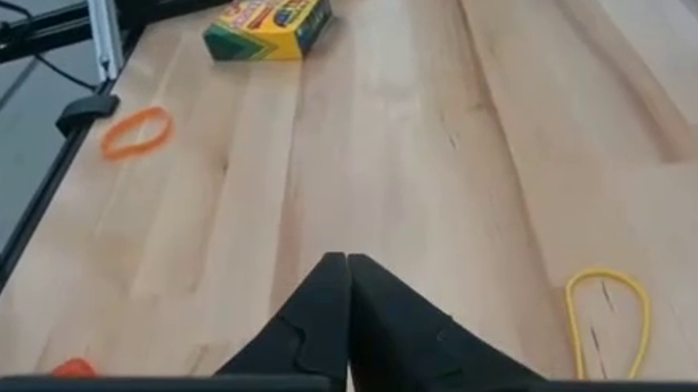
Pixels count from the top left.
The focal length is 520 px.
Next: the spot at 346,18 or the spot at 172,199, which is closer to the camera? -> the spot at 172,199
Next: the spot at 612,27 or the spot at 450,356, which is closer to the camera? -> the spot at 450,356
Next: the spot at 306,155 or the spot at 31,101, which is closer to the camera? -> the spot at 306,155
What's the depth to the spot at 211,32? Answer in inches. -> approx. 17.9 inches
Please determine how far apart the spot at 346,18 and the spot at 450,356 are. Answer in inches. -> approx. 17.5 inches
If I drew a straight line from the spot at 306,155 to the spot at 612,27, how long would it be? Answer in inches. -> approx. 9.0 inches
